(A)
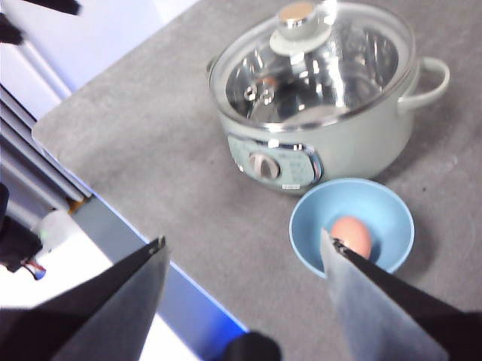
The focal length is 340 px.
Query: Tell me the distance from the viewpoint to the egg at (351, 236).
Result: 35.4 centimeters
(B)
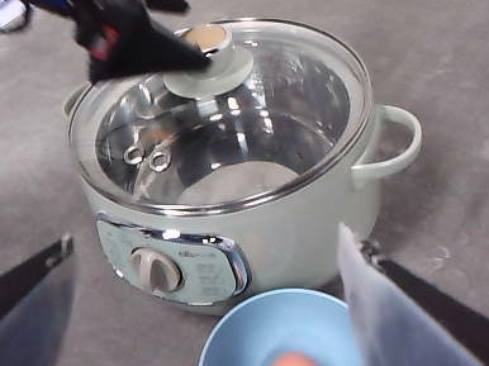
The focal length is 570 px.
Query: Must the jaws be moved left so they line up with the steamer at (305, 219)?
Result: no
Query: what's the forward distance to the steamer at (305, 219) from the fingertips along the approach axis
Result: 22.3 centimeters
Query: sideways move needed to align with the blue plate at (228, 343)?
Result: 1.1 centimeters to the right
